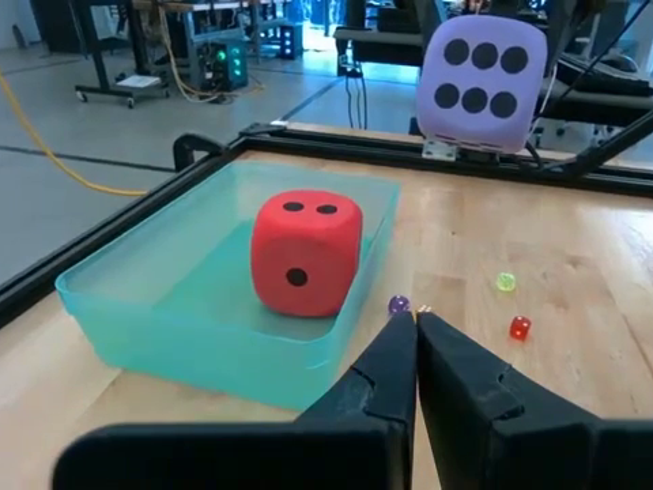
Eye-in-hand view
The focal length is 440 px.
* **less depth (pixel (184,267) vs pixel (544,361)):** pixel (544,361)
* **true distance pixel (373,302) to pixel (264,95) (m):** 4.675
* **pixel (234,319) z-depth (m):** 0.366
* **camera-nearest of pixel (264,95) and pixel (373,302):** pixel (373,302)
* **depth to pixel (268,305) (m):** 0.354
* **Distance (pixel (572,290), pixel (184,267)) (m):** 0.363
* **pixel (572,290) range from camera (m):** 0.396
